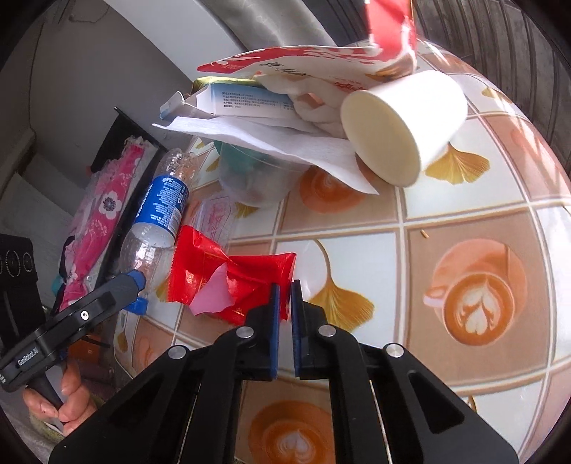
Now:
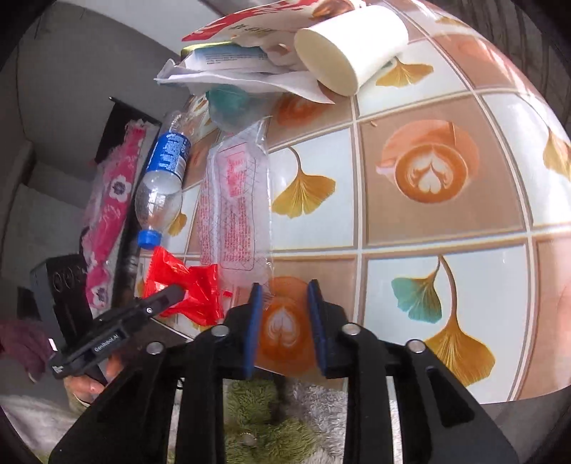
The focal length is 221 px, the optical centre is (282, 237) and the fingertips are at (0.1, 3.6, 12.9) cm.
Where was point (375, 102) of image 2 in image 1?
[426, 201]
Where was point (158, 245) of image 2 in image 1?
[144, 312]
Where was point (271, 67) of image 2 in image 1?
[297, 121]
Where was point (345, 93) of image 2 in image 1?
[393, 182]
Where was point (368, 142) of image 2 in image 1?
[416, 258]
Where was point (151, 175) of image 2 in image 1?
[142, 225]
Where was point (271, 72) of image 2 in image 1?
[297, 129]
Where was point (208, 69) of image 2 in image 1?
[224, 114]
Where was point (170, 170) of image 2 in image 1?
[163, 225]
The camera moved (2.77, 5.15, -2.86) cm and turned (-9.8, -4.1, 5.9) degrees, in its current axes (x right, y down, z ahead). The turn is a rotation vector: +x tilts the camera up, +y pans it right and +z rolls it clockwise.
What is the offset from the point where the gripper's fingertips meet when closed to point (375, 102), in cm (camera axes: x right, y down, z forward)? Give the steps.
Same point in image 1: (426, 201)
Lens distortion: large, but it has little effect on this depth
Without the rotation = (426, 201) rotated by (9.8, 4.1, -5.9) degrees = (451, 140)
Parallax in x = 451 - 375 = 76 px
Pixels from centre = 451 - 282 = 169 px
Depth = (focal length * move right - pixels from centre * move ahead) / parallax = (221 * 2.77 - 169 * (-2.86)) / 76 = (612.17 - (-483.34)) / 76 = 1095.51 / 76 = 14.4 cm
Right of the camera ~ 7.5 cm
Down from the camera ~ -10.9 cm
From the fingertips = (right, down, depth) - fingertips = (7.5, -10.9, 14.4) - (0.1, 3.6, 12.9) = (7.4, -14.5, 1.5) cm
Between the fingers? no
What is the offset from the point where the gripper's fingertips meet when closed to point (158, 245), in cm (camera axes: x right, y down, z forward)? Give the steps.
Same point in image 1: (144, 312)
Lens distortion: too large to triangulate
Depth by eye ~ 24.9 cm
Right of the camera ~ -15.8 cm
Down from the camera ~ 1.0 cm
From the fingertips = (right, down, depth) - fingertips = (-15.8, 1.0, 24.9) - (0.1, 3.6, 12.9) = (-15.9, -2.6, 12.0) cm
Between the fingers? no
